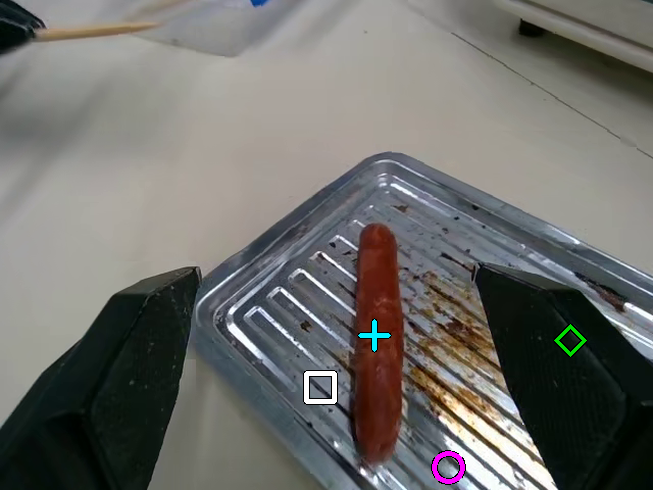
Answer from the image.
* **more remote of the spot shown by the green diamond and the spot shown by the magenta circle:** The spot shown by the magenta circle.
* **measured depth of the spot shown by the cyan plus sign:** 14.7 centimeters.
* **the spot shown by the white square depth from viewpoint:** 14.5 centimeters.
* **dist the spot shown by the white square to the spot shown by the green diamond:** 9.7 centimeters.
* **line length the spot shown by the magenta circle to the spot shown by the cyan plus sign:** 4.7 centimeters.
